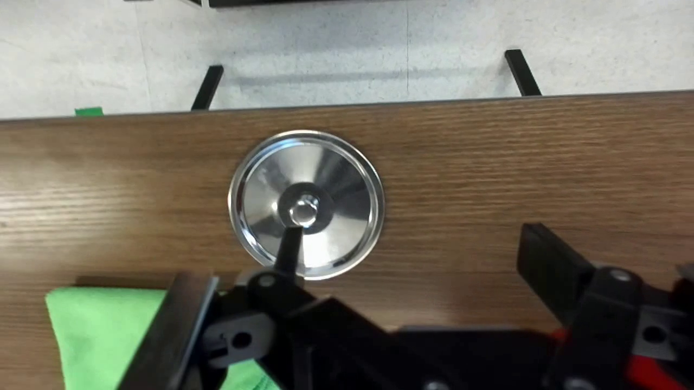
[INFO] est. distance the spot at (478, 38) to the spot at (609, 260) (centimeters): 78.6
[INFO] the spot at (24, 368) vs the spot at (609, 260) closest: spot at (609, 260)
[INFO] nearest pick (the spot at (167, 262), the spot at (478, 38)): spot at (167, 262)
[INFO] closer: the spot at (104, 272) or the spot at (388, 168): spot at (388, 168)
